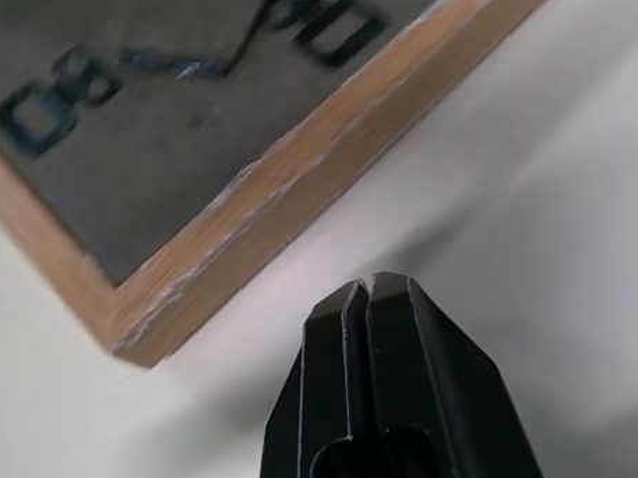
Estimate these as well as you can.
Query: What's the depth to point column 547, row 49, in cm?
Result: approx. 14.3 centimeters
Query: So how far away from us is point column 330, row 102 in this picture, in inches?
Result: approx. 4.8 inches
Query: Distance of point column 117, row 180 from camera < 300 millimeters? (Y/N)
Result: Y
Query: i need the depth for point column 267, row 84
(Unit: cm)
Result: approx. 12.7 centimeters
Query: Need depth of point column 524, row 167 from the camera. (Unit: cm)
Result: approx. 13.1 centimeters
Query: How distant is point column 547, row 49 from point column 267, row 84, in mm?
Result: approx. 74 millimeters
